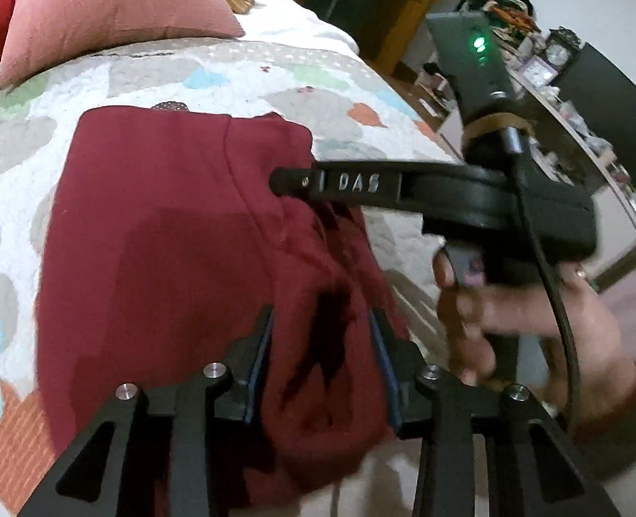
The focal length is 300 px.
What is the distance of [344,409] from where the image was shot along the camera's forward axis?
113mm

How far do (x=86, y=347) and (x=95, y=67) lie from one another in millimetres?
362

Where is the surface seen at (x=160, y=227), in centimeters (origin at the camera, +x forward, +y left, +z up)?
(13.0, 7.6, 1.4)

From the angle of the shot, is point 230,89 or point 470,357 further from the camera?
point 230,89

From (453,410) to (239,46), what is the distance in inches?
20.84

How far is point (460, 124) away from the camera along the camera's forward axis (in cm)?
141.8

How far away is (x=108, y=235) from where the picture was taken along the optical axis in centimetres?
11.5

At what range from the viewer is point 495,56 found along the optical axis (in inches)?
3.22

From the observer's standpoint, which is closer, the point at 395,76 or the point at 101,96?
the point at 101,96

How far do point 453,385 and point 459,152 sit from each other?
1712 millimetres

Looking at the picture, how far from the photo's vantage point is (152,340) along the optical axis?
102 mm

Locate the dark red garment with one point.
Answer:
[169, 239]

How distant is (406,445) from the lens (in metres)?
0.163

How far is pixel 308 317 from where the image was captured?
11.6cm

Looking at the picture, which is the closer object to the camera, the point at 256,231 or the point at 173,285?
the point at 173,285

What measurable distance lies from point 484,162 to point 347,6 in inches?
127.56

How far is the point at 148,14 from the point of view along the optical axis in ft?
0.869

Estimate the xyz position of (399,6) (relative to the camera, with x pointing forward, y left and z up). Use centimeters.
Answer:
(179.9, -69.6, 212.5)
